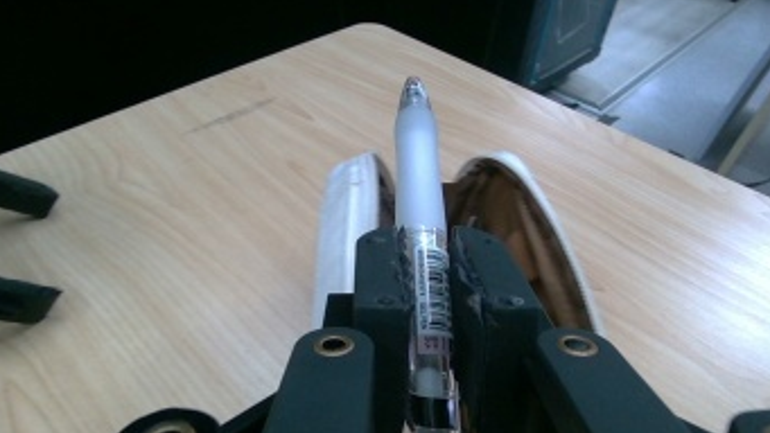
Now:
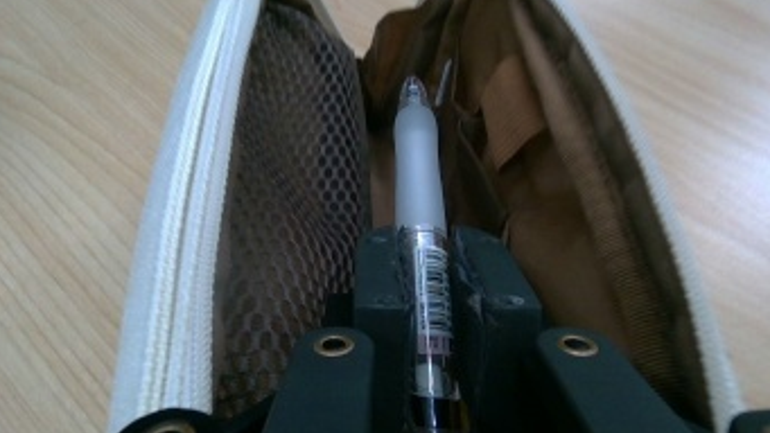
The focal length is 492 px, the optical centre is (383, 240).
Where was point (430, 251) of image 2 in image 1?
moved
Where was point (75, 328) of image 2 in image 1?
[199, 391]
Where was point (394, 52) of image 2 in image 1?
hidden
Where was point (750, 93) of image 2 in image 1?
[690, 237]
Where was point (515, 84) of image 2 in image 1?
[520, 249]
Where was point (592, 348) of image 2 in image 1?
on the gripper
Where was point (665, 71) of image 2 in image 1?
[626, 216]
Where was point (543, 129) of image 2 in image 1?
[536, 277]
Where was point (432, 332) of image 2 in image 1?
moved
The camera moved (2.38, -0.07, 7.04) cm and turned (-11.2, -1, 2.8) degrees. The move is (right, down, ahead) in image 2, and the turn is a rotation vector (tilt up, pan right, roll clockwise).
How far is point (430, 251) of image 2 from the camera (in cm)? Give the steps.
In image 1: it moved, so can't triangulate
Estimated depth ≈ 9.9 cm
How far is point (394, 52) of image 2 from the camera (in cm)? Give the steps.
In image 1: hidden, so can't triangulate
Estimated depth ≈ 18.4 cm
